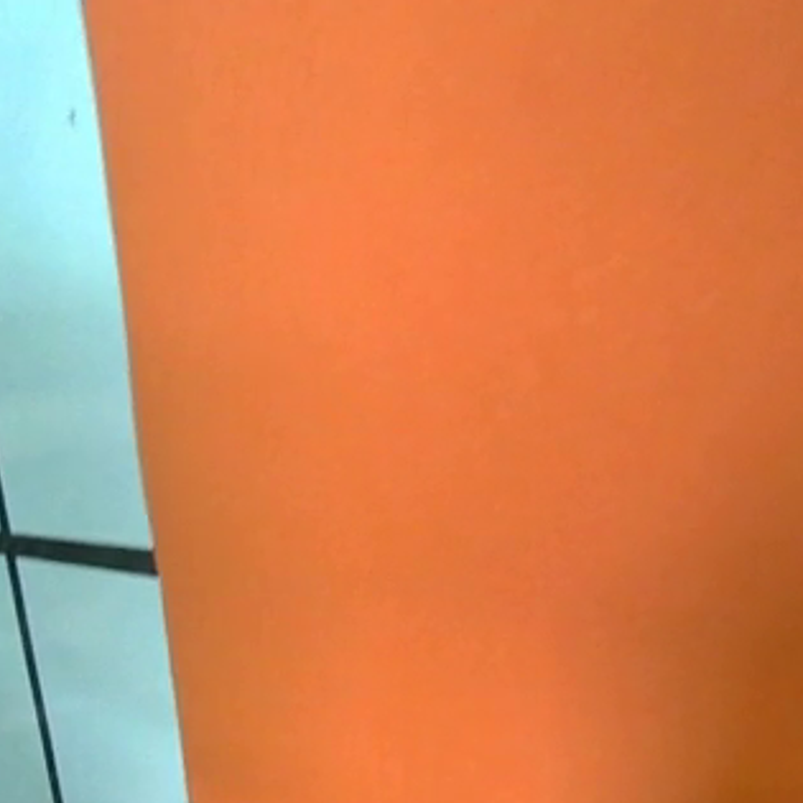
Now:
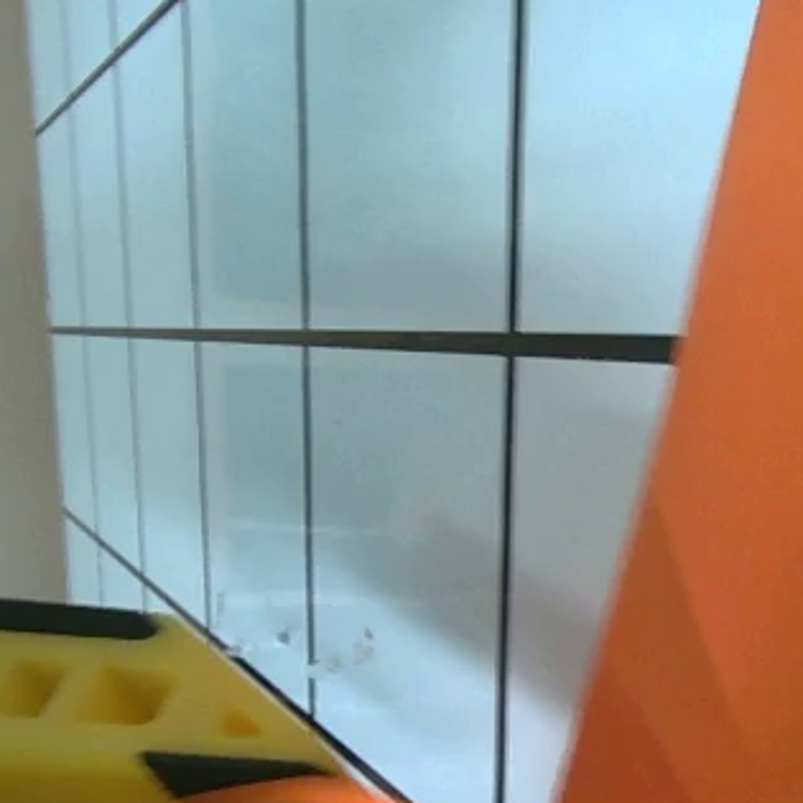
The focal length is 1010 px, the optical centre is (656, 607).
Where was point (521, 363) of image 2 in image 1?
[19, 562]
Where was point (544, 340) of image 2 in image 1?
[36, 543]
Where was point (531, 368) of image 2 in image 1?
[28, 567]
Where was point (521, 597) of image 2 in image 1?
[69, 793]
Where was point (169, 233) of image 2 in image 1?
out of view
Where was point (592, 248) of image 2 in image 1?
[56, 459]
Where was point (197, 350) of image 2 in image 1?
out of view
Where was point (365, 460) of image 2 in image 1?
out of view
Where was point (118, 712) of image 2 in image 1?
out of view
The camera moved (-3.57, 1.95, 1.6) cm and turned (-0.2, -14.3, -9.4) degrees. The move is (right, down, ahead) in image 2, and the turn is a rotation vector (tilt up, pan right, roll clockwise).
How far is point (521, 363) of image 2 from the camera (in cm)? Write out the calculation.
Same point in image 1: (19, 562)
Lens distortion: too large to triangulate
Estimated depth ≈ 16.9 cm
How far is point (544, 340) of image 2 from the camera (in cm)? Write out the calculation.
Same point in image 1: (36, 543)
Lens distortion: small
Corrected for the turn = (36, 543) rotated by (0.2, 14.3, 9.4) degrees = (358, 476)
Parallax in x = 358 - 544 = -186 px
Pixels from centre = 358 - 656 = -298 px
Depth = (focal length · move right - pixels from centre · move ahead) / parallax = (1010 · (-3.57) - (-298) · 1.6) / (-186) = (-3605.7 - (-476.8)) / (-186) = -3128.9 / (-186) = 16.8 cm
